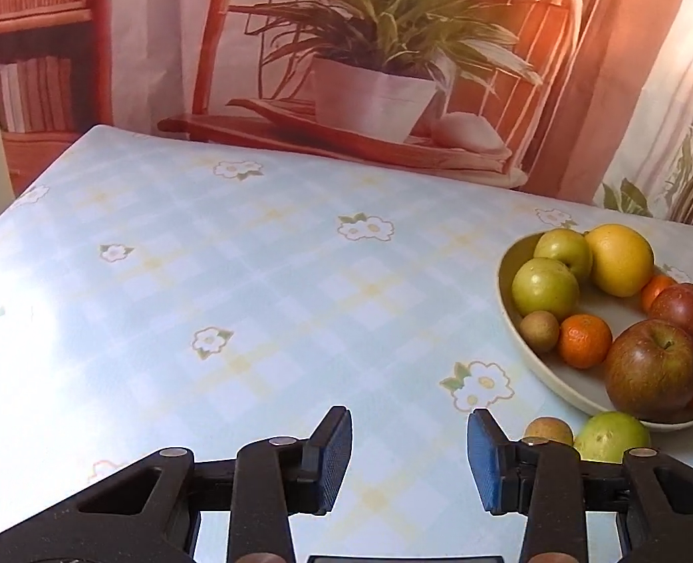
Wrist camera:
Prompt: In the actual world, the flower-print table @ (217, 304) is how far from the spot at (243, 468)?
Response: ~0.230 meters

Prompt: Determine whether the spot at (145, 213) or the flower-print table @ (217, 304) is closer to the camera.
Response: The closer one is the flower-print table @ (217, 304).

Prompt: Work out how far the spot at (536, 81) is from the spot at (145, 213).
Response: Around 0.430 meters, point to point.

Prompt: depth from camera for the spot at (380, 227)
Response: It's roughly 0.394 meters from the lens.

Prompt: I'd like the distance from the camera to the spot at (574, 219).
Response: About 0.458 meters from the camera.

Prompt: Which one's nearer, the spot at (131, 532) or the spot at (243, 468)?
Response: The spot at (131, 532) is closer to the camera.

